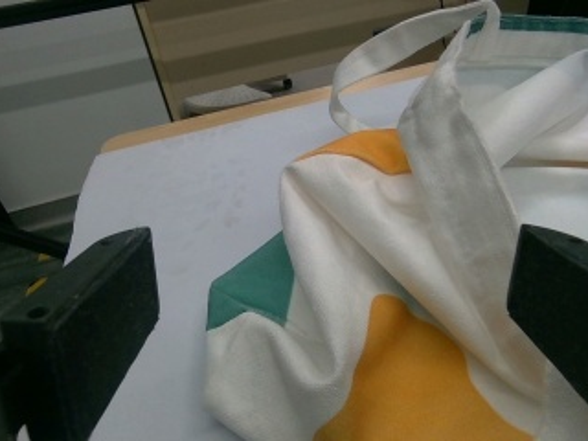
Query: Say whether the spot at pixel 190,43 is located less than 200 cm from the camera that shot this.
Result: yes
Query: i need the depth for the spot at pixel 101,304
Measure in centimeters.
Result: Close to 7.2 cm.
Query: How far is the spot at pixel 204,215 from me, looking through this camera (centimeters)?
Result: 30.1 cm or so.
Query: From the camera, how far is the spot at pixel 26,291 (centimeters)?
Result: The spot at pixel 26,291 sits about 115.7 cm away.
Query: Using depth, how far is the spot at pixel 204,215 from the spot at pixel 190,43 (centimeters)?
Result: Close to 114.5 cm.
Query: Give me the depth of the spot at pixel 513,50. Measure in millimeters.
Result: It's roughly 272 mm from the lens.
